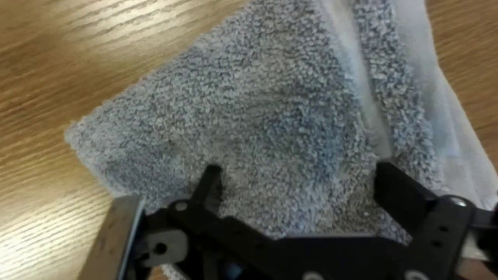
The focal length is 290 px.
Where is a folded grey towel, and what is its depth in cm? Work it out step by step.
Pixel: (253, 97)
Endpoints: (78, 122), (468, 122)
Apparent size = 468 - 78 = 390 px
Physical size ≈ 20.7 cm
Depth = focal length * physical size / apparent size = 290 * 20.7 / 390 = 15.4 cm
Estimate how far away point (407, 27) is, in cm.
13.7
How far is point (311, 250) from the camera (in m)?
0.09
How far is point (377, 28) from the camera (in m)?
0.14
